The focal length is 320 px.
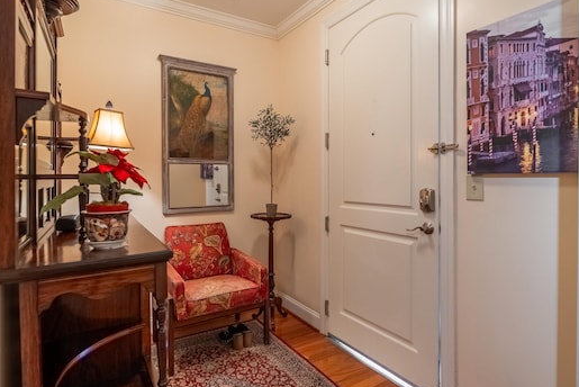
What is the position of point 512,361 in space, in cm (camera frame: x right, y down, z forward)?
(101, 76, 152)

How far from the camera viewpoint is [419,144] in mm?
1858

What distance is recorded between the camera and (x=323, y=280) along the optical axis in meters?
2.60

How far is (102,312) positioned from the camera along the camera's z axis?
1.42m

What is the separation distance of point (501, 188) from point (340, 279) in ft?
4.28

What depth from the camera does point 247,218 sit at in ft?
10.0

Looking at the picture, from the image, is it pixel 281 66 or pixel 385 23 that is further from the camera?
pixel 281 66

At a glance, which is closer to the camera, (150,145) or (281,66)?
(150,145)

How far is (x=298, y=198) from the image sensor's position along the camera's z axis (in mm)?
2876

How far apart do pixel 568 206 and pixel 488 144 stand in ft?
1.31

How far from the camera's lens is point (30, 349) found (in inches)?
37.3

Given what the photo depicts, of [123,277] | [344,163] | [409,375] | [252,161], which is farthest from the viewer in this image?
[252,161]

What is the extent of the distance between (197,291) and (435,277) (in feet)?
4.96

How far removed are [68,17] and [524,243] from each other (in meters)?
3.14

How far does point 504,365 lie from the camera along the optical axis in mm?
1541

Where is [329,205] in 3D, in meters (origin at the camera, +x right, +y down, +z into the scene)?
(0.32, 0.09, 2.53)

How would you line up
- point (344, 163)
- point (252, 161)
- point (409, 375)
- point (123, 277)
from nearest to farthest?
point (123, 277), point (409, 375), point (344, 163), point (252, 161)

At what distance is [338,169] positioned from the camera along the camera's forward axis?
242 centimetres

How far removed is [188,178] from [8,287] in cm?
174

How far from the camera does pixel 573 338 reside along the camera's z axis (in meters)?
1.33

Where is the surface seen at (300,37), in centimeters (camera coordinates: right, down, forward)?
(10, -141, 281)

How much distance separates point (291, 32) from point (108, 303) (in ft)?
8.67

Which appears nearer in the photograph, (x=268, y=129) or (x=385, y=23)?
(x=385, y=23)
